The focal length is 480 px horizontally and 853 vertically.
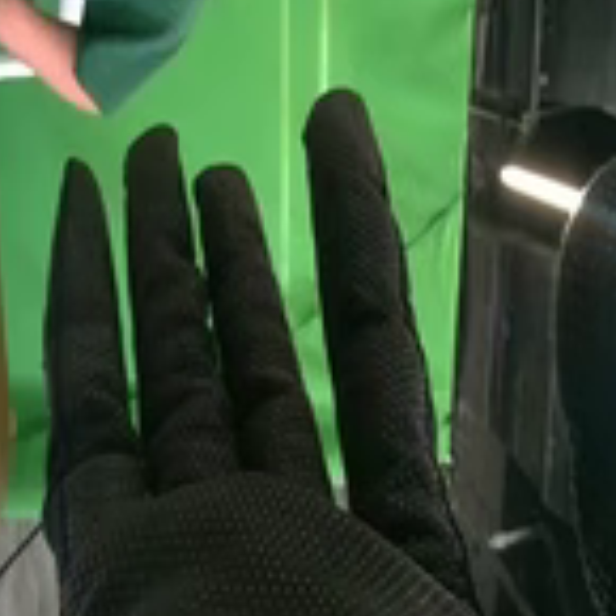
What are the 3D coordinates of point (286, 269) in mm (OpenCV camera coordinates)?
(-67, -65, 1438)

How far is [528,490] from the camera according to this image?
271.7 centimetres

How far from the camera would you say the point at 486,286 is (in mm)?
2848

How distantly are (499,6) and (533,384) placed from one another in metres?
1.13

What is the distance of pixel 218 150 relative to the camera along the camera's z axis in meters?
1.34

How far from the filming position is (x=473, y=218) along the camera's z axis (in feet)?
9.53

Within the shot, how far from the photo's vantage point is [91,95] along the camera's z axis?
787mm

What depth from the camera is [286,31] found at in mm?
1330

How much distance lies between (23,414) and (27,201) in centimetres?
35.9

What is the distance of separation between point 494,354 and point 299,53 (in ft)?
6.24

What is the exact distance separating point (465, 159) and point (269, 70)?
64.4 centimetres

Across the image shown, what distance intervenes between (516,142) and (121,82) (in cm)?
230.1

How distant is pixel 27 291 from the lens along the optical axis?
1278mm

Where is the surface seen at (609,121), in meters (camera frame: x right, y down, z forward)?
(1.335, -0.473, 2.280)

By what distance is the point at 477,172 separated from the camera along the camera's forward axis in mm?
2848

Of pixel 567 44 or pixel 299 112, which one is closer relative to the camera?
pixel 299 112

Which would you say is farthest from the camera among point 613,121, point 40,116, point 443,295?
point 613,121

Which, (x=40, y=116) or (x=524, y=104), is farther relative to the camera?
(x=524, y=104)

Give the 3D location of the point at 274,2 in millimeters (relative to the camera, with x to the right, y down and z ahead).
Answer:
(-96, -477, 1308)

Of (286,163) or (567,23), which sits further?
(567,23)

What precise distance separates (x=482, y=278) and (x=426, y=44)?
1.63m

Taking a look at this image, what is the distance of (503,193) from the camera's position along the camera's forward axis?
8.841ft

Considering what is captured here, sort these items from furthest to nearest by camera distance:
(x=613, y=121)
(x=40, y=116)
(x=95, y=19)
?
(x=613, y=121), (x=40, y=116), (x=95, y=19)
